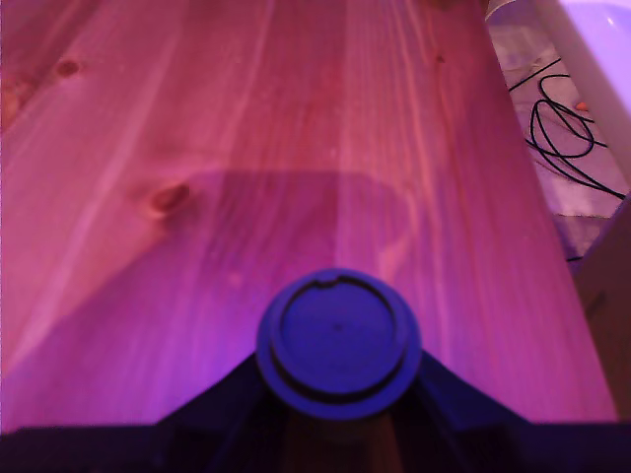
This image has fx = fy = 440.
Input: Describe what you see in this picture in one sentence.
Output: A round, dark blue lid-like object sits at the gripper above a wooden surface lit in pink and purple, with a looped black cable on the floor to the right.
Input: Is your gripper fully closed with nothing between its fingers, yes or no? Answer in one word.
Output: No
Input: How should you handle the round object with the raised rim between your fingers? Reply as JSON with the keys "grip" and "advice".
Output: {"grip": "gentle but steady, on opposite sides", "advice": "Keep it upright and avoid squeezing hard or pressing on the top."}
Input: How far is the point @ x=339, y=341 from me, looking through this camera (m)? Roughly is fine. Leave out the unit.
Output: 0.09
